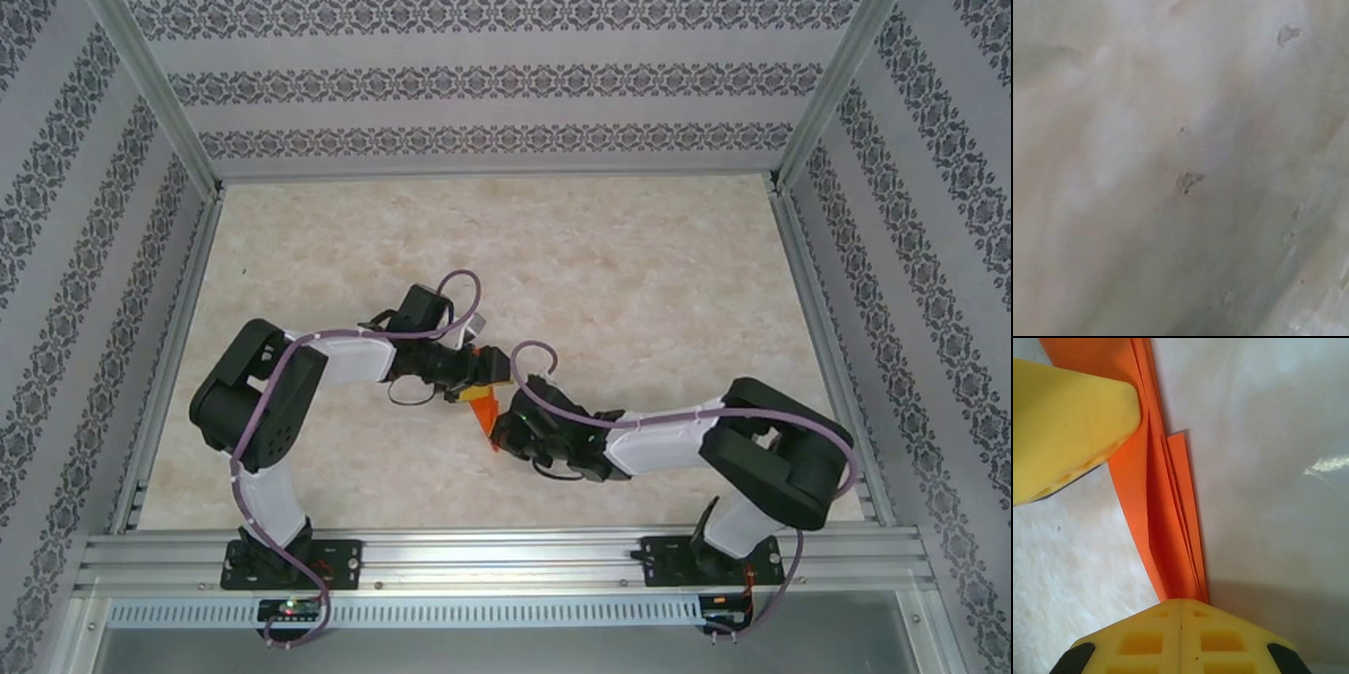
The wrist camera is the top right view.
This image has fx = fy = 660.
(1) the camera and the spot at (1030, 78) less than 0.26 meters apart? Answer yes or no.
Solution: yes
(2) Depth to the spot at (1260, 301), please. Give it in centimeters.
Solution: about 22.7 centimeters
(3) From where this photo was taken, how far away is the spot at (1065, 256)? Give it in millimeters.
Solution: about 129 millimeters
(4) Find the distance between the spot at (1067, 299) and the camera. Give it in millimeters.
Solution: about 135 millimeters
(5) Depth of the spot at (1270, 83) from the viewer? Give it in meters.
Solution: about 0.182 meters
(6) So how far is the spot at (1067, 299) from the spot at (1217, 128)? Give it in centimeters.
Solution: about 5.6 centimeters
